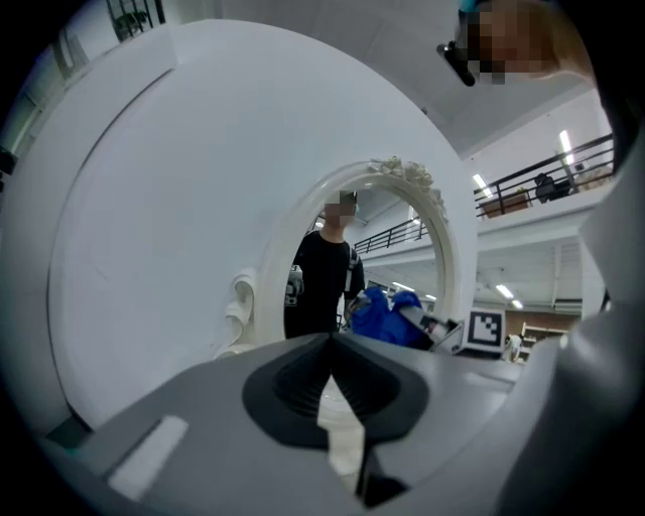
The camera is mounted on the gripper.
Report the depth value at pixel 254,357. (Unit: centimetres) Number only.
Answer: 6.7
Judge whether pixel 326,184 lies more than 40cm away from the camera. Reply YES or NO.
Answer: NO
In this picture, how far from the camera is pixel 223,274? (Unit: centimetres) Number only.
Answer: 24.1
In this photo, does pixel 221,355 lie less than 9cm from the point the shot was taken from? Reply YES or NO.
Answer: NO
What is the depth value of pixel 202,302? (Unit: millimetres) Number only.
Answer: 225
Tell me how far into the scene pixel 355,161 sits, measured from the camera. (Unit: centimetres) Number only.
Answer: 32.8
